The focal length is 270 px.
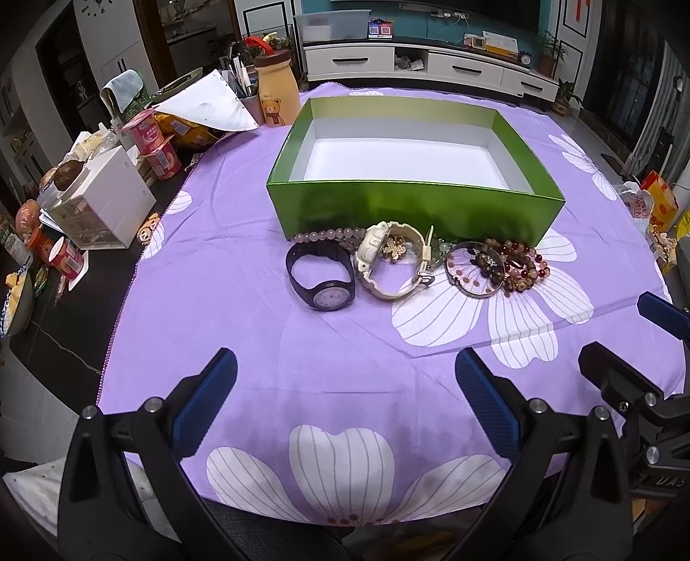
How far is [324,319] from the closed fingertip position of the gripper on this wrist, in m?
0.087

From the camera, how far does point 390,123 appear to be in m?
0.333

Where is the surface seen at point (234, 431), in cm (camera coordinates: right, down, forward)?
(-8.6, 12.3, 16.7)

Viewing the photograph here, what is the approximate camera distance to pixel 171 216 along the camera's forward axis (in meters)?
0.302

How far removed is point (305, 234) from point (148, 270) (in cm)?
20.6

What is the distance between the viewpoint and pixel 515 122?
412 millimetres

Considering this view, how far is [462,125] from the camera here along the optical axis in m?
0.317

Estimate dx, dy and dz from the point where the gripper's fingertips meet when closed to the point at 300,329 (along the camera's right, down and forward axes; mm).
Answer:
(-36, 11, 81)

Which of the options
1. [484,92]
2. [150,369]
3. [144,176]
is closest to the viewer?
[150,369]

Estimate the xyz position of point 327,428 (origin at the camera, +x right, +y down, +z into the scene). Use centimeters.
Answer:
(-1.3, 11.2, 16.9)

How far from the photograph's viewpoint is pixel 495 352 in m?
0.187

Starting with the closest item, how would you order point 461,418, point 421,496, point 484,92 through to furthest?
point 421,496 < point 461,418 < point 484,92

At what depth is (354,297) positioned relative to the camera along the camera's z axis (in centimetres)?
21.5

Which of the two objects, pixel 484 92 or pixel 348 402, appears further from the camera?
pixel 484 92

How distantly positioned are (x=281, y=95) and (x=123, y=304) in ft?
1.284

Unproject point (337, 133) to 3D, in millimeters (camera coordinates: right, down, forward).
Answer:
(-12, -207, 356)

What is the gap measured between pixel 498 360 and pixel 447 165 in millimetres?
254

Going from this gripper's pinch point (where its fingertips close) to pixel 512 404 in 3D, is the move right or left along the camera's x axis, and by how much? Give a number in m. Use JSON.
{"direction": "right", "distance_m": 0.055}

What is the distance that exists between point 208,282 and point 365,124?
0.970 feet

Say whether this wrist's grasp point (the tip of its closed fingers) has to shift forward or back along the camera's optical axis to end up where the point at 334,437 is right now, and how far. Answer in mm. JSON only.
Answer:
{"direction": "forward", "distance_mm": 34}

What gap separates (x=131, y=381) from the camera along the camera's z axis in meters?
0.185

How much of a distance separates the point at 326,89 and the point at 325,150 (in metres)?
0.266

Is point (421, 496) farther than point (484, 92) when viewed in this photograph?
No

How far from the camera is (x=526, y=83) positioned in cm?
127.7

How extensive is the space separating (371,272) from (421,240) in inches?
2.09

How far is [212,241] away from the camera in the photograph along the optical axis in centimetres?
27.0

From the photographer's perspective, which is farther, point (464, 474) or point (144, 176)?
point (144, 176)
